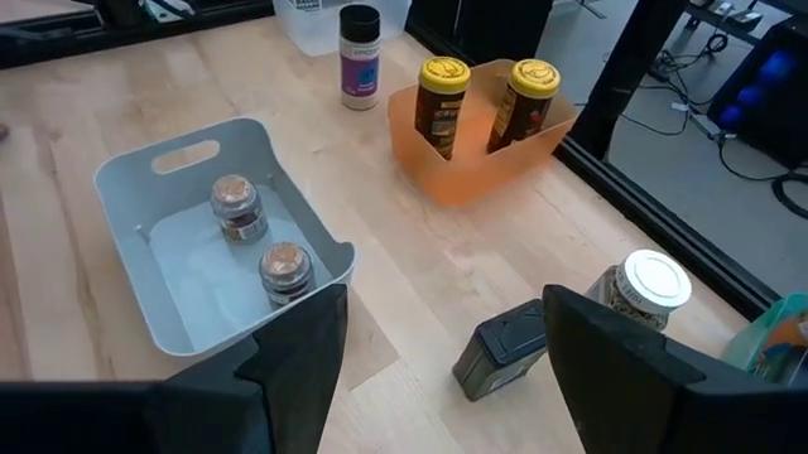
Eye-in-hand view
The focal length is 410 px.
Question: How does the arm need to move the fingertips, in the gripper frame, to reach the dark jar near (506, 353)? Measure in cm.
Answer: It's 5.2 centimetres right, 10.8 centimetres down and 11.6 centimetres forward.

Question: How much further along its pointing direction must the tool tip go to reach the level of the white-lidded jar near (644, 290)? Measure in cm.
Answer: Estimated 13.8 centimetres.

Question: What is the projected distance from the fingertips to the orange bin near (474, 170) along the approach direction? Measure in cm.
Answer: I'd say 29.1 centimetres.

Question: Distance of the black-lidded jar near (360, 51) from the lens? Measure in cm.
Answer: 45.3 centimetres or so.

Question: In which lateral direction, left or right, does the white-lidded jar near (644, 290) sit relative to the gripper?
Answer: Easy: right.

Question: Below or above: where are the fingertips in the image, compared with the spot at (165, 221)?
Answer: The fingertips appear below the spot at (165, 221) in the image.

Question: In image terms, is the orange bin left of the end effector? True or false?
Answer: False

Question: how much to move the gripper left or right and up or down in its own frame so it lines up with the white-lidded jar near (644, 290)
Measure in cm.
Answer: To line the gripper up with the white-lidded jar near (644, 290) in its own frame, it should move 14.4 centimetres right and 7.5 centimetres down.

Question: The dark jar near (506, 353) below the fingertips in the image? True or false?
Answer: True.

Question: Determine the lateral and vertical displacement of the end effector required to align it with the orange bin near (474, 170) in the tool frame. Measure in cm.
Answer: In the gripper's frame, pointing the fingers straight at the orange bin near (474, 170) calls for a shift of 5.4 centimetres right and 3.0 centimetres down.

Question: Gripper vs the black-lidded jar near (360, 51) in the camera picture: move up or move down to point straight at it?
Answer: Up from the camera's view.

